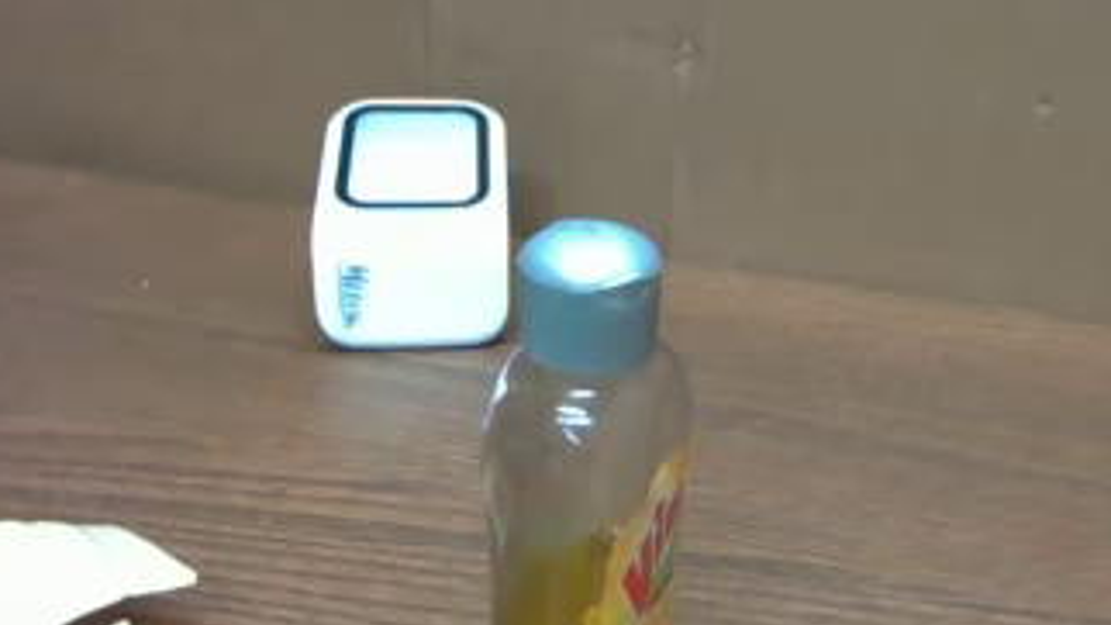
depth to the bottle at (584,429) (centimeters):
24.2
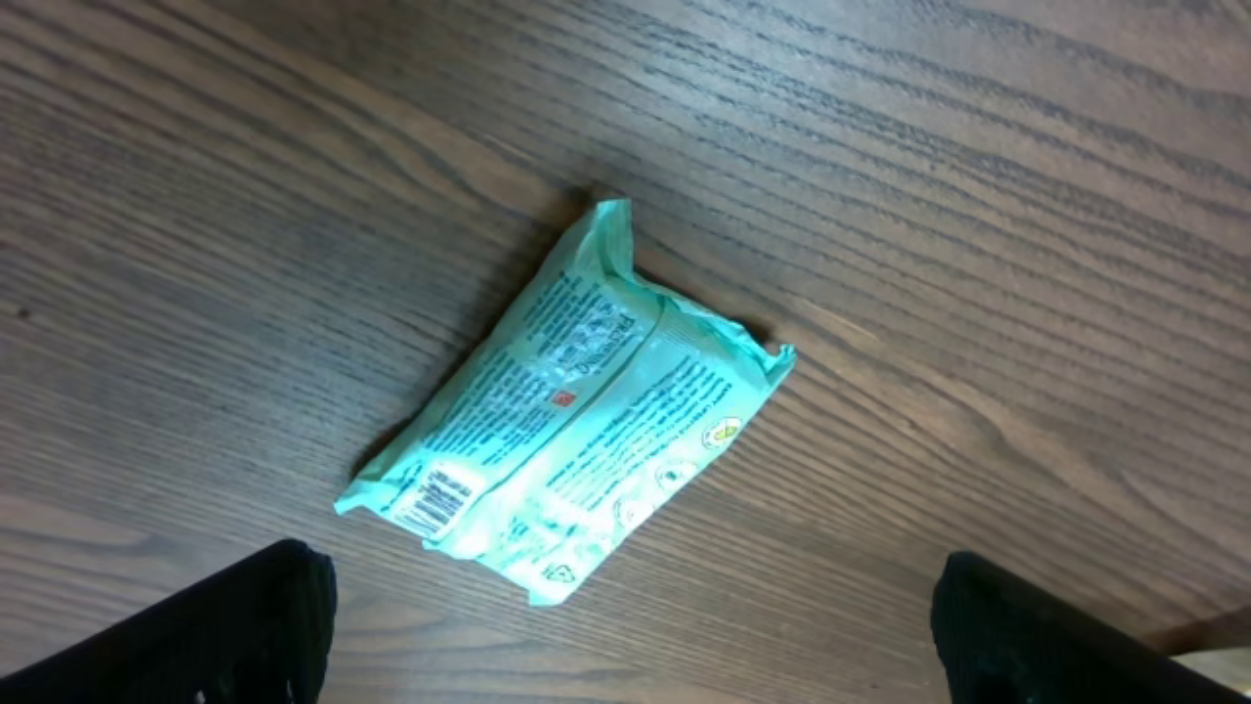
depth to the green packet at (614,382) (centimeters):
16.5
